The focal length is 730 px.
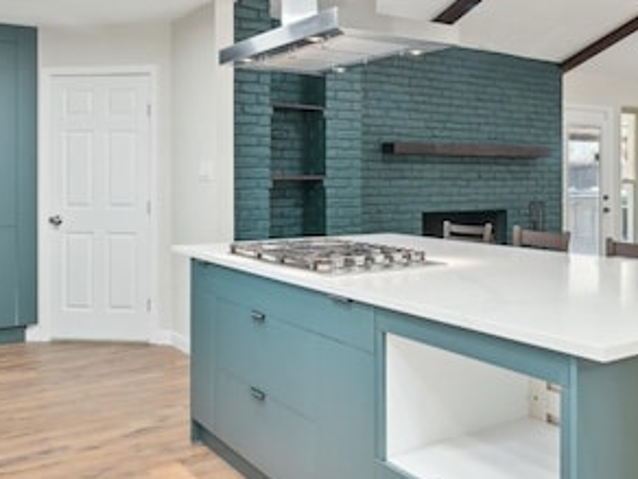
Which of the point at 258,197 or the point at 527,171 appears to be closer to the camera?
the point at 258,197

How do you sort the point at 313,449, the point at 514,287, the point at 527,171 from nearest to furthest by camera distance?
the point at 514,287
the point at 313,449
the point at 527,171

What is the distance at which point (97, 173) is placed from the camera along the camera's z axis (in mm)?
5838

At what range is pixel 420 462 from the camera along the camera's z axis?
2.07 metres

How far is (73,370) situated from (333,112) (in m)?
2.47

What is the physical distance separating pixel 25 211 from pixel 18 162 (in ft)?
1.18

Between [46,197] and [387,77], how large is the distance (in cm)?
291

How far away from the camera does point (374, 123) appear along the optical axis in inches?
254

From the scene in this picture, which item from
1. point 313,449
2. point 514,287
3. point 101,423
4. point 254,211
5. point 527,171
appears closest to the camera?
point 514,287

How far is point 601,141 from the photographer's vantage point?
8047 mm

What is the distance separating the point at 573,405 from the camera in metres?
1.48

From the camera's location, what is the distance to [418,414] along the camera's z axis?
84.5 inches

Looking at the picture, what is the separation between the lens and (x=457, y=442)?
7.17ft

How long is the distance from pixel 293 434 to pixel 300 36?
4.74ft

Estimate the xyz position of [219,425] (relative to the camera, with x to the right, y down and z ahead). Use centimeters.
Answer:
(-40, 78, 333)

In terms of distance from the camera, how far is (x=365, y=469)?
220 centimetres

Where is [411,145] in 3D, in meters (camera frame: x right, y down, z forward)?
(0.83, -0.84, 6.39)

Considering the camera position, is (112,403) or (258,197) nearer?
(112,403)

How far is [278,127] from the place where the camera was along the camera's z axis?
18.7ft

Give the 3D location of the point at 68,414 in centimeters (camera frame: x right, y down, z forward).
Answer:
(-126, 89, 418)

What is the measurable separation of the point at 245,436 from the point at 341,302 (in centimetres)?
101

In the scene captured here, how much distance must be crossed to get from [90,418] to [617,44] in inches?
236

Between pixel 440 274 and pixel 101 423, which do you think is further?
pixel 101 423
